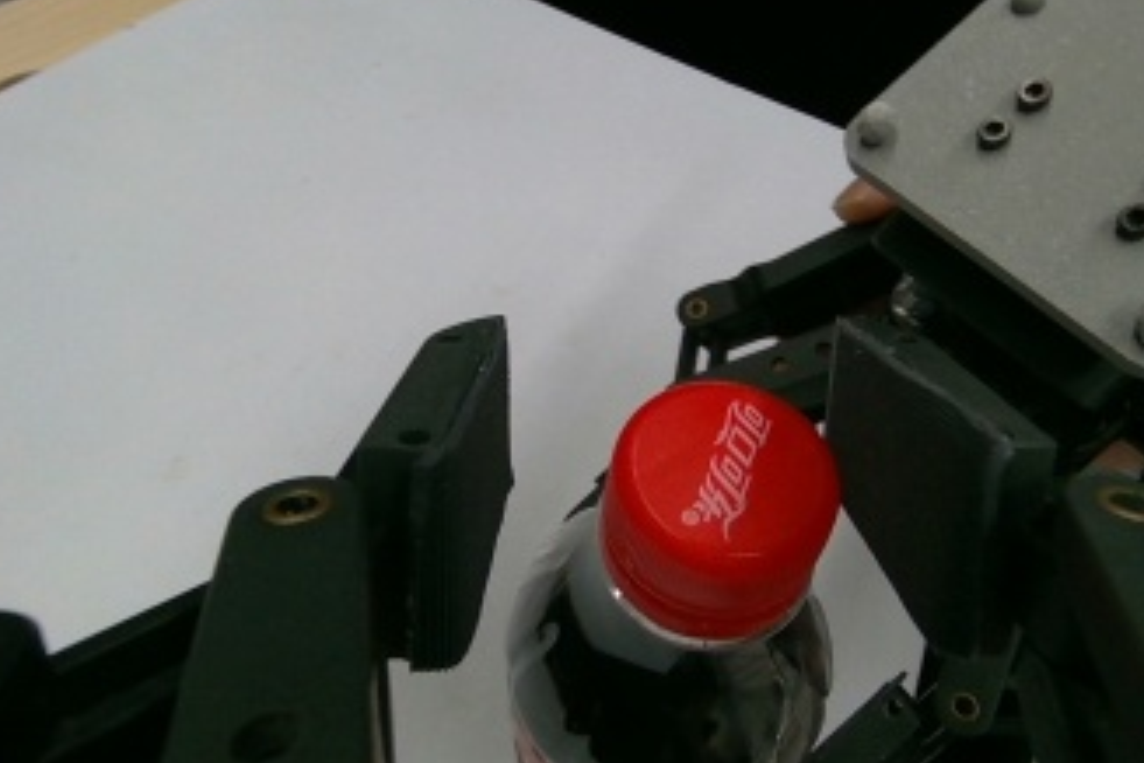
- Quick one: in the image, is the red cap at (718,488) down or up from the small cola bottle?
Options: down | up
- up
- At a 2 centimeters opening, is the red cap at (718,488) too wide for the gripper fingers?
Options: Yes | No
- Yes
